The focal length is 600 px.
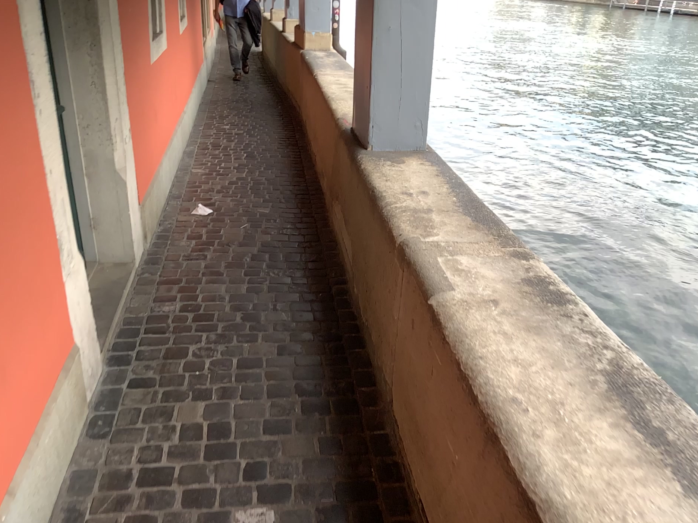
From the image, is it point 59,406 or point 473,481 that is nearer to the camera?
point 473,481

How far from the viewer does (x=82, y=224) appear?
2655 mm

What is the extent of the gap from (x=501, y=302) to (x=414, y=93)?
1542 mm

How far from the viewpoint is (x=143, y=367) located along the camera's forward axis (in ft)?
7.39

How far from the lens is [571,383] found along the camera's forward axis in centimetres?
127

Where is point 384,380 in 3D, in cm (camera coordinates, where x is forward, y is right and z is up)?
(217, 13, -44)

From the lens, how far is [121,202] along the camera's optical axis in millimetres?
2871

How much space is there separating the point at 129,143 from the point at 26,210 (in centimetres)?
137

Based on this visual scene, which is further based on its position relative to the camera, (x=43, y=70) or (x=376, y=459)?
(x=376, y=459)

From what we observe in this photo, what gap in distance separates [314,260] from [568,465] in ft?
7.47

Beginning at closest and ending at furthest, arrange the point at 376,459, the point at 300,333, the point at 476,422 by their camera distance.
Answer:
1. the point at 476,422
2. the point at 376,459
3. the point at 300,333

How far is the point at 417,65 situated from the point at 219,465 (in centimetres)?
194

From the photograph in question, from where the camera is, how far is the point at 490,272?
1742 mm

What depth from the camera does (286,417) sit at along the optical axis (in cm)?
204

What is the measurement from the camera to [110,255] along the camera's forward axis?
2958mm

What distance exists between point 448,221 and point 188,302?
130 centimetres

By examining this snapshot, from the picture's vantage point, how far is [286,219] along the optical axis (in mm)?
3745

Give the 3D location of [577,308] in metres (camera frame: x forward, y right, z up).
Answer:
(1.57, 0.60, -0.12)

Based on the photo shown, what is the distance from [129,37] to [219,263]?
1.18 meters

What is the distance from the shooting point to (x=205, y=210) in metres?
3.79

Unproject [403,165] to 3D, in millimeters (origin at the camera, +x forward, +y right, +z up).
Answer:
(2633, 242, 423)

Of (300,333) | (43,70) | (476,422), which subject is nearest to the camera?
(476,422)

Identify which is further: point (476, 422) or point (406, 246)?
point (406, 246)
